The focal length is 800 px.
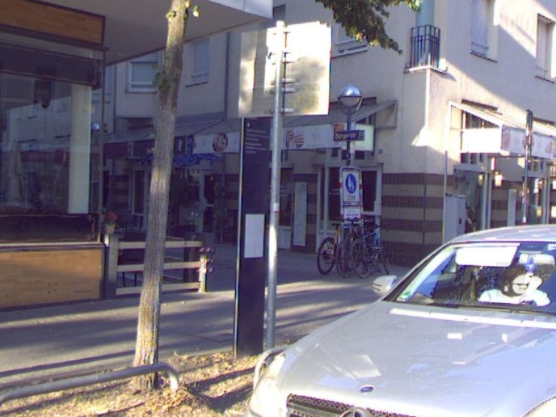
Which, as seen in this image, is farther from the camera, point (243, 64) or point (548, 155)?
point (548, 155)

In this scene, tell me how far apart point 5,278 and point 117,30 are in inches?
162

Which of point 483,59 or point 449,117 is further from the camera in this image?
point 483,59

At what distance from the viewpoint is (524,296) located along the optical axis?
5543mm

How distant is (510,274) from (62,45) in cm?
711

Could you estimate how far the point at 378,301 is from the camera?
4788mm

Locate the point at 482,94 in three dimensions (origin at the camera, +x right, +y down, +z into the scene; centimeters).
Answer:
(485, -261, 1937)

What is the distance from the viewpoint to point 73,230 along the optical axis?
10.1 meters

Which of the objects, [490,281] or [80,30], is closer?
[490,281]

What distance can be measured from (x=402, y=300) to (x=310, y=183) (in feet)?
52.7

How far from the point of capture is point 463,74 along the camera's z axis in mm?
18591

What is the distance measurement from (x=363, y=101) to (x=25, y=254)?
1122 centimetres

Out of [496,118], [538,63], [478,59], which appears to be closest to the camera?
[478,59]

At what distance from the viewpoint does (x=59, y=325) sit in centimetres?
860

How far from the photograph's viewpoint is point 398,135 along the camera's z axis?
59.8ft

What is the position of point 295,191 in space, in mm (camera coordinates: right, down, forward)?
(442, -439, 21339)

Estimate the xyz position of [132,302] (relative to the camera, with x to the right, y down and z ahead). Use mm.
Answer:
(-1895, 1174, 10295)

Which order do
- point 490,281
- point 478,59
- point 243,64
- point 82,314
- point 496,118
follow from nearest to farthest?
point 490,281 < point 243,64 < point 82,314 < point 478,59 < point 496,118

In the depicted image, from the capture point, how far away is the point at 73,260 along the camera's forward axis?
33.1 feet

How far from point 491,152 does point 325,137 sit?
15.8ft

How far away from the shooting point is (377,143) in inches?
737

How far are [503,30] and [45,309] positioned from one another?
47.7 feet

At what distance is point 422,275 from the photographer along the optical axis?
5.23m
